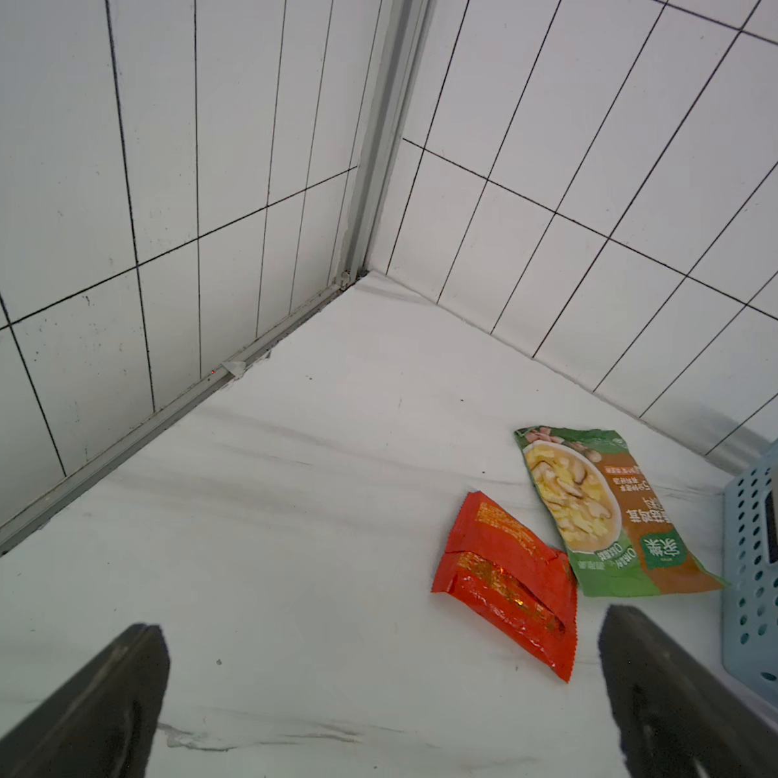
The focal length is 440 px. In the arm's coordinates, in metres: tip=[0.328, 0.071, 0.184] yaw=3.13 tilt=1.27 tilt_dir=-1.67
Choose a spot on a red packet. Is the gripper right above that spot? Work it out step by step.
Red packet: at (509, 585)
Where the gripper would land: (258, 759)
Gap right in the image ≈ 0.143 m
Gap up in the image ≈ 0.084 m
Image right, in the arm's axes = (cos(yaw), sin(yaw)) = (cos(3.13), sin(3.13)) = (-1.000, 0.012)
Image up, in the arm's axes = (-sin(yaw), cos(yaw)) = (-0.012, -1.000)
Move = gap right · image right + gap up · image up = 0.143 · (-1.000, 0.012) + 0.084 · (-0.012, -1.000) = (-0.144, -0.082) m
Goal = tip + move = (0.328, 0.071) + (-0.144, -0.082) = (0.184, -0.011) m
Length of the move = √((-0.144)² + (-0.082)²) = 0.166 m
Lined up (within 0.02 m)? 0.166 ≥ 0.02, so no
